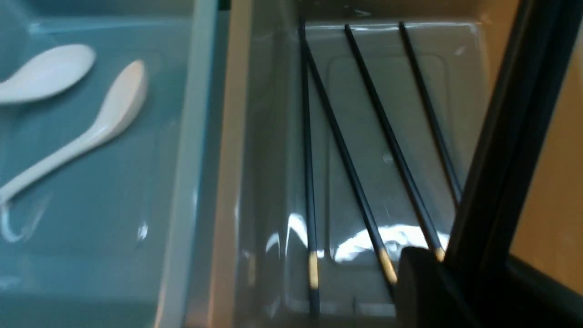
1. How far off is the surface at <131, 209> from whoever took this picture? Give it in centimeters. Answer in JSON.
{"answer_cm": 32}
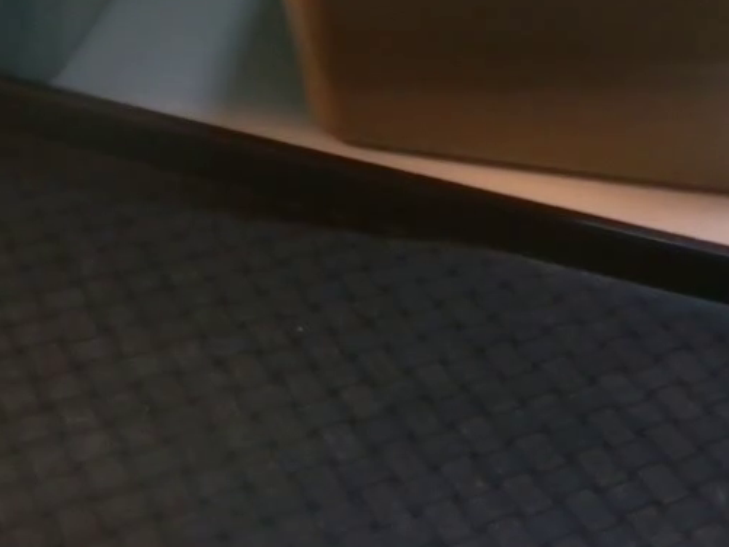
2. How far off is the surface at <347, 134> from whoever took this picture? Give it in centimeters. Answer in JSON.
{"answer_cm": 42}
